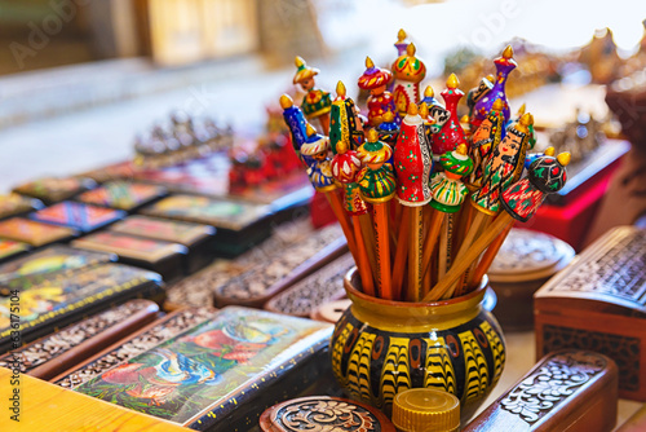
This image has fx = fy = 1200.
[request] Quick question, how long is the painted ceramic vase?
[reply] 103 millimetres
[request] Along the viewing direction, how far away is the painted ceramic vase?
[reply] 703 millimetres
